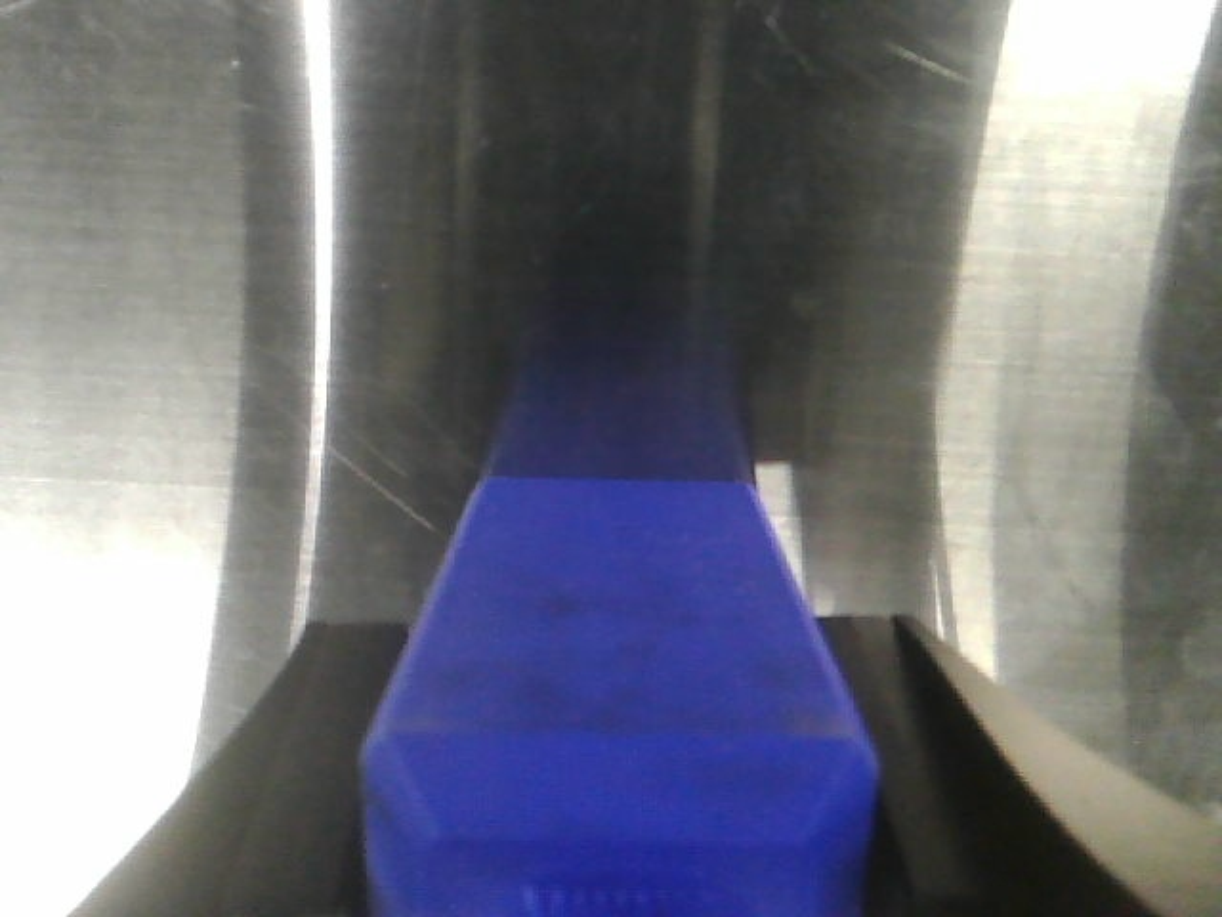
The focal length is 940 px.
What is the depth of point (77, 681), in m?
0.152
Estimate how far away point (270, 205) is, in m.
0.132
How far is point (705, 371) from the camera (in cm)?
13.7
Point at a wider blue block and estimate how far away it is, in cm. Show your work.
Position in the image: (617, 730)
Opposite edges: (386, 697), (846, 697)
Size in pixels = 846 - 386 = 460 px
Physical size ~ 3.8 cm
Depth = focal length * physical size / size in pixels = 940 * 3.8 / 460 = 7.8 cm
